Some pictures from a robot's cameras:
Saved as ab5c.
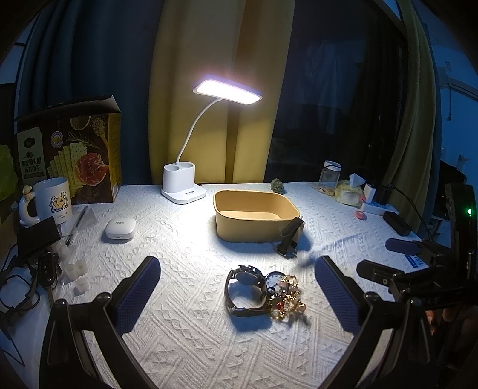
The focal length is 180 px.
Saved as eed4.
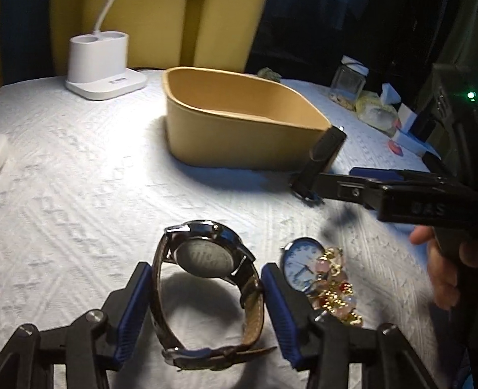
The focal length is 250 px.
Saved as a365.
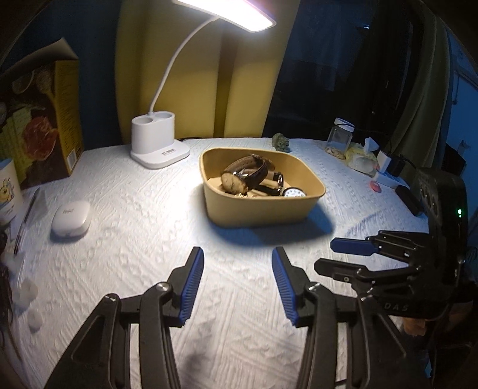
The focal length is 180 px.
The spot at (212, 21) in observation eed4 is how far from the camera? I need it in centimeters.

35.5

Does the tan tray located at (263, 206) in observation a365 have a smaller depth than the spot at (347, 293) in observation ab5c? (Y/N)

N.

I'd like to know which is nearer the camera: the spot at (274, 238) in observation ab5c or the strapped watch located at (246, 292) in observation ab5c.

strapped watch located at (246, 292) in observation ab5c

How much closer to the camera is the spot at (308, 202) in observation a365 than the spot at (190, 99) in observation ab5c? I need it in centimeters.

19.5

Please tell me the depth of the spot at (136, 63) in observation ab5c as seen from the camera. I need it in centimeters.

34.0

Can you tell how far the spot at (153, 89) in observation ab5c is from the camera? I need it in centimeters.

39.0

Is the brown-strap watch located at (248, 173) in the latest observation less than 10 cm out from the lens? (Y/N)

N.

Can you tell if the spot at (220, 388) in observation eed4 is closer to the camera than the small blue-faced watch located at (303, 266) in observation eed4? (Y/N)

Y.

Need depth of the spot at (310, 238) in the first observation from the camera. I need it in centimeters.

37.0

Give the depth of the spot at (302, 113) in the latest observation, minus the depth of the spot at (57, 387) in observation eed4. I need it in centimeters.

71.3

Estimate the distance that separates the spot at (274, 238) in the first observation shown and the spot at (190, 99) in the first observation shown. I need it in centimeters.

39.2

